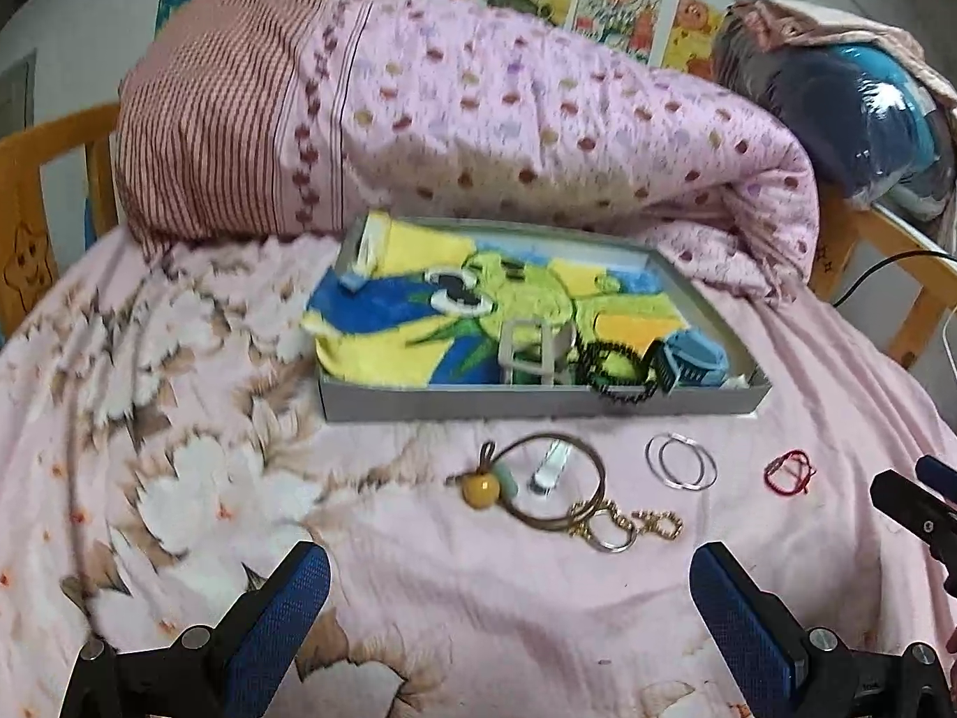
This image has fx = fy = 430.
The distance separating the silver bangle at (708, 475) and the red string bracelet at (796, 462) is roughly 10.2 centimetres.
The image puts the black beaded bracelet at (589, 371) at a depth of 31.1 centimetres.
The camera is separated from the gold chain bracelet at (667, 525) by 23.9 centimetres.
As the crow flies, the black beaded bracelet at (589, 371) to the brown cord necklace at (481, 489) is 13.9 centimetres.
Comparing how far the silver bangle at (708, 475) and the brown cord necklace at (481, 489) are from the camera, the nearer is the brown cord necklace.
